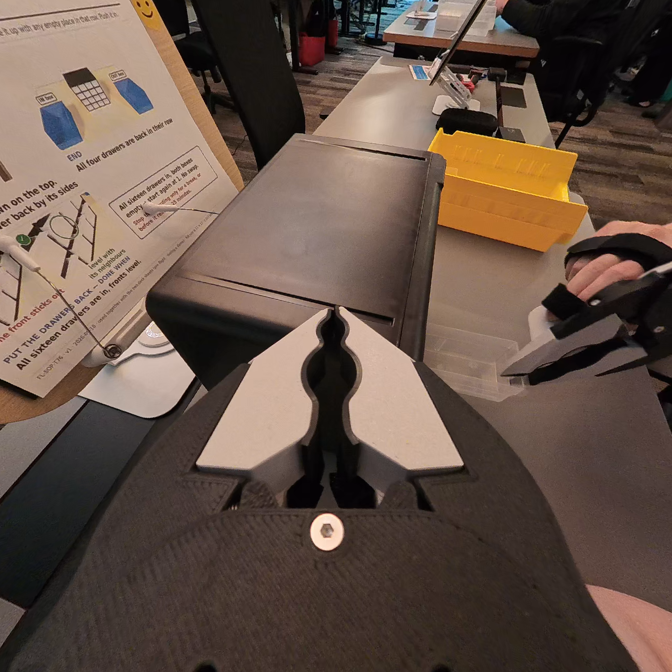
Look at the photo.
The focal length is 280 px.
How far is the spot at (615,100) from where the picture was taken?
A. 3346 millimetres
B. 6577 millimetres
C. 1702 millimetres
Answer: A. 3346 millimetres
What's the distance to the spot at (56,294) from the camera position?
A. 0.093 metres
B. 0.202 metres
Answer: B. 0.202 metres
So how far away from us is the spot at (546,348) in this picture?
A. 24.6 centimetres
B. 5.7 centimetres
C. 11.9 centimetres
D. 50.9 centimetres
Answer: A. 24.6 centimetres
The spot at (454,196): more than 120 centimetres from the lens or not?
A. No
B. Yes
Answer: A. No
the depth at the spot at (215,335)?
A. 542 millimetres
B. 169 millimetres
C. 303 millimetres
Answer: B. 169 millimetres
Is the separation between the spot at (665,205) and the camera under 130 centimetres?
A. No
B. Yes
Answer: A. No
